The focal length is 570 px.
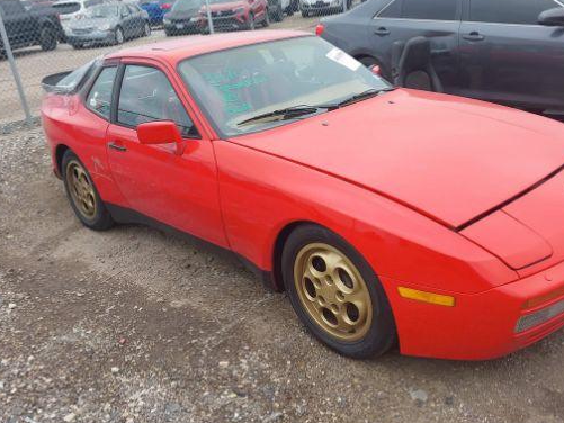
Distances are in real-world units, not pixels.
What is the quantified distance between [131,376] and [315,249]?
1.13 m

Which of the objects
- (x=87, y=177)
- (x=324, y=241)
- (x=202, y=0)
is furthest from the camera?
(x=202, y=0)

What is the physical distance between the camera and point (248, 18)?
50.7ft

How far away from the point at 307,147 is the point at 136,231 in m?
2.24

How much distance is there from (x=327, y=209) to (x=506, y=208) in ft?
2.40

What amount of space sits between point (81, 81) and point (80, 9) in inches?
590

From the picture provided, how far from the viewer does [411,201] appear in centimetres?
229

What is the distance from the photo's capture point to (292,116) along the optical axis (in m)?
3.17

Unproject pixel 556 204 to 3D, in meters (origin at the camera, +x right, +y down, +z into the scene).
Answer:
(1.15, -0.03, 2.33)

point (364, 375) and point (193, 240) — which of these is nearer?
point (364, 375)

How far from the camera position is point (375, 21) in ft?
21.1

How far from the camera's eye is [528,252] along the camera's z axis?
2.12 m

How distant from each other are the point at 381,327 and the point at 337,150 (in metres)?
0.86

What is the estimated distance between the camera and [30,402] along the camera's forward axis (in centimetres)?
278

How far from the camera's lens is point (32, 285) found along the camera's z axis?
3.94 meters

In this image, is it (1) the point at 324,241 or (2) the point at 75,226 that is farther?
(2) the point at 75,226

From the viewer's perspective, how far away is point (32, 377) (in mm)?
2959

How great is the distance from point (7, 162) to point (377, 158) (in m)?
5.16

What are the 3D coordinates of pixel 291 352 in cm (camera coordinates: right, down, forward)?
(5, 70, 284)

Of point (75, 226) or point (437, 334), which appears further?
point (75, 226)

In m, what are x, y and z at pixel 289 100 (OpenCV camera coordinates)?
(0.05, -0.65, 3.30)

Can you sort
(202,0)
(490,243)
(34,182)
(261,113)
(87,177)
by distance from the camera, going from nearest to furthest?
(490,243) < (261,113) < (87,177) < (34,182) < (202,0)

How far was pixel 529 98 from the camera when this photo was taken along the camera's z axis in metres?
5.37
